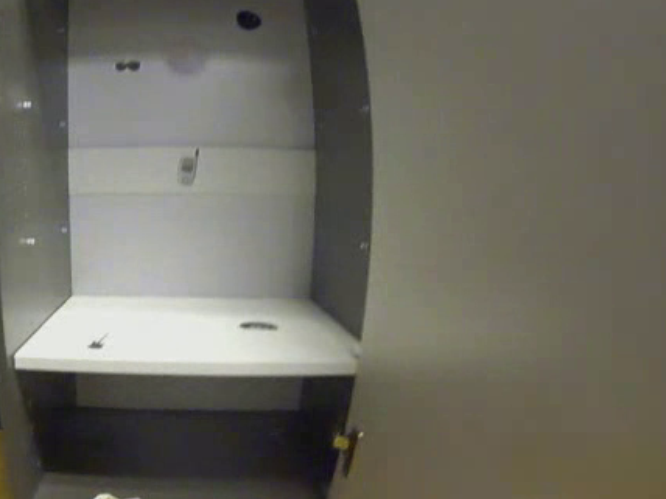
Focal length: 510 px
Can you tell how far the spot at column 251, row 188 is from the camera?

~0.717 metres

Could you estimate how far the spot at column 220, row 289 is from the camera?

~0.717 metres

Say the depth of the spot at column 66, row 358.

~0.398 metres

How far does the spot at column 265, row 436 sit from the spot at column 220, row 289?

~0.245 metres

What's the distance to the spot at column 489, row 422 from the camera position?

~0.285 metres

How far is the spot at column 246, row 487 from where the picture was taken?

~0.511 metres

